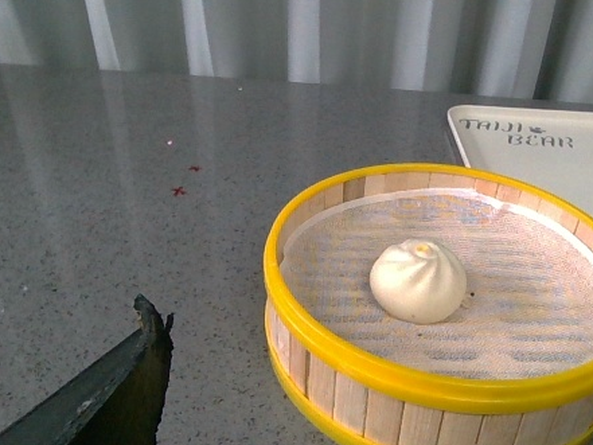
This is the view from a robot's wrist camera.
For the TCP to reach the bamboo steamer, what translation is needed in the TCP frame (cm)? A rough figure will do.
3 cm to the right, then 13 cm down, then 9 cm forward
